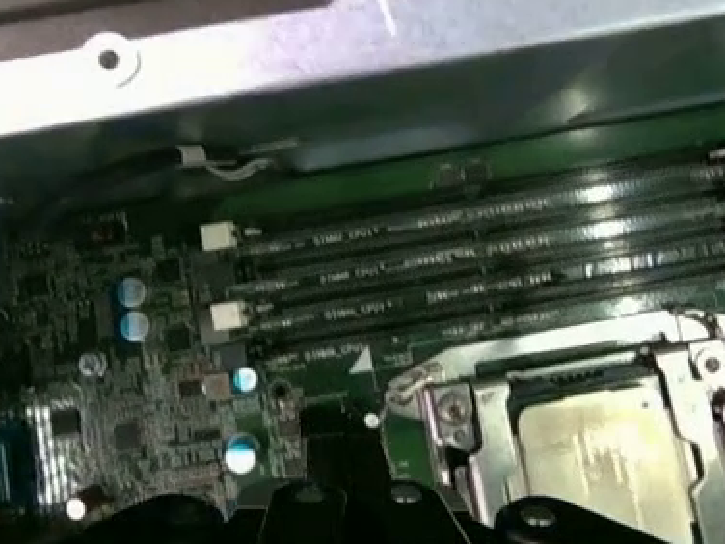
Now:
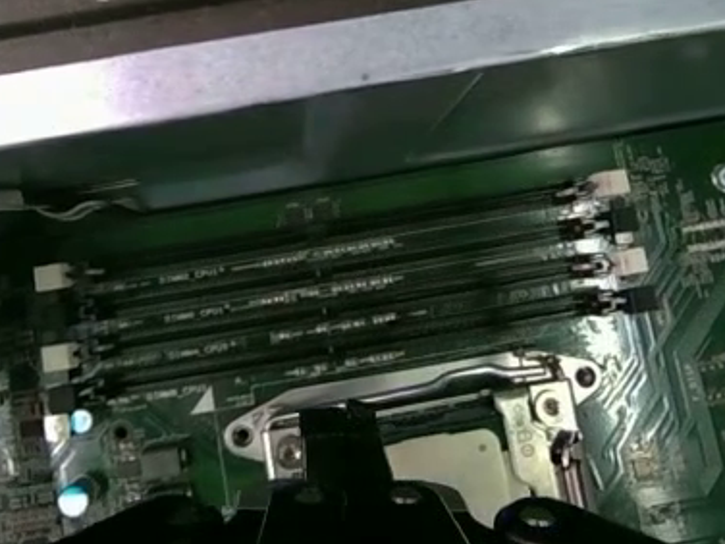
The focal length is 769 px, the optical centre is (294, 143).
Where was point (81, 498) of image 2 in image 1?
[248, 455]
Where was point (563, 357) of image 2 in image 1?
[721, 316]
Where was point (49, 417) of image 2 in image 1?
[210, 376]
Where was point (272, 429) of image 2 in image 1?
[432, 387]
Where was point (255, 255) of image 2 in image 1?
[410, 216]
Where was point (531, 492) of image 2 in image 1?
[693, 449]
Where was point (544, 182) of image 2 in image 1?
[696, 143]
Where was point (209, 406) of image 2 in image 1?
[366, 365]
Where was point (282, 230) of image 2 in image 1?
[436, 191]
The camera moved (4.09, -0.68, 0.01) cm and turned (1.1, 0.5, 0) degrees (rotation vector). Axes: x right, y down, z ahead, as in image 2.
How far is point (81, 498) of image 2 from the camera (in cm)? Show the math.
Same point in image 1: (248, 455)
Lens distortion: small
Corrected for the turn = (248, 455) rotated by (-1.1, -0.5, 0) degrees = (241, 473)
Disparity in x = 241 - 81 = 160 px
Pixels from centre = 241 - 294 = -53 px
Depth = (focal length × move right - pixels from centre × move ahead) / disparity = (769 × 4.09 - (-53) × 0.01) / 160 = (3145.21 - (-0.53)) / 160 = 3145.74 / 160 = 19.7 cm
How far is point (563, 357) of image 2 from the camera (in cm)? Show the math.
Same point in image 1: (721, 316)
Lens distortion: small
Corrected for the turn = (721, 316) rotated by (-1.1, -0.5, 0) degrees = (714, 331)
Disparity in x = 714 - 563 = 151 px
Pixels from centre = 714 - 294 = 420 px
Depth = (focal length × move right - pixels from centre × move ahead) / disparity = (769 × 4.09 - 420 × 0.01) / 151 = (3145.21 - 4.2) / 151 = 3141.01 / 151 = 20.8 cm
